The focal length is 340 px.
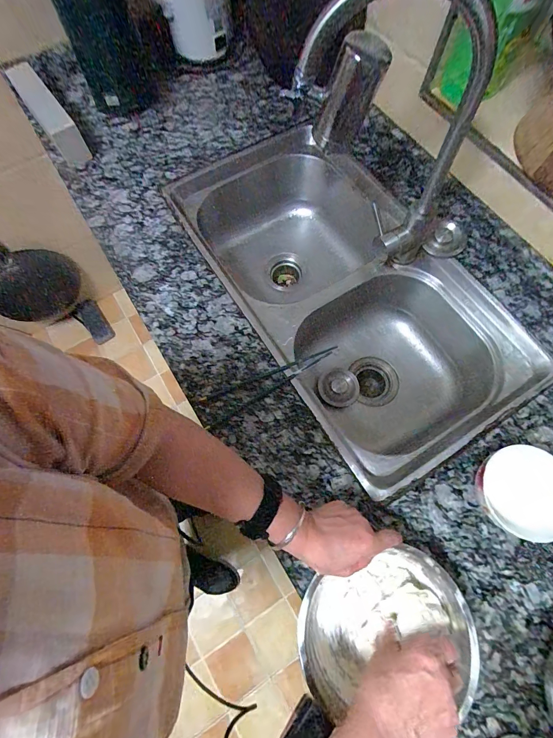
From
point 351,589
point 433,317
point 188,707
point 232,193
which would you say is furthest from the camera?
point 188,707

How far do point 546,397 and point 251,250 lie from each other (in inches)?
28.73

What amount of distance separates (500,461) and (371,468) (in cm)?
17.2

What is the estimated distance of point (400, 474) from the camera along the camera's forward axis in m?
0.53

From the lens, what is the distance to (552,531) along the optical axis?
1.417ft

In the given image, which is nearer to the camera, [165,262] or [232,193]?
[165,262]

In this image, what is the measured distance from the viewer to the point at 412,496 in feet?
1.64

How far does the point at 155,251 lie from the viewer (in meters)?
0.67

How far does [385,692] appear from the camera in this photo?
0.30m

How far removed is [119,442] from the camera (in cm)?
27.0

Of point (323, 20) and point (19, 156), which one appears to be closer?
point (323, 20)

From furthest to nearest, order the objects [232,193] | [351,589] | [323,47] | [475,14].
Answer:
[232,193], [351,589], [323,47], [475,14]

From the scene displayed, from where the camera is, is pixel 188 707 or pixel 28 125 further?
pixel 188 707

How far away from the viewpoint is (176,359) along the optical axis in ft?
1.90

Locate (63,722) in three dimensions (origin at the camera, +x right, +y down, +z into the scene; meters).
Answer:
(-0.101, 0.168, 0.155)

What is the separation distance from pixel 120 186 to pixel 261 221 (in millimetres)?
338

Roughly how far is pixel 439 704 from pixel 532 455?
312 millimetres

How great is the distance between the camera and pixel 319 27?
1.229ft

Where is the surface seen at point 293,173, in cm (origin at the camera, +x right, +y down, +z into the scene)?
(3.8, -46.9, 83.9)

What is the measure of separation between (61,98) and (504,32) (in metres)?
0.91

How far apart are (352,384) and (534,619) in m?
0.44

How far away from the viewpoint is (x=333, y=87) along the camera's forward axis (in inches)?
16.99

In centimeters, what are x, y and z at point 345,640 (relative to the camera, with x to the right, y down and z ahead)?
(8.7, 34.5, 42.8)
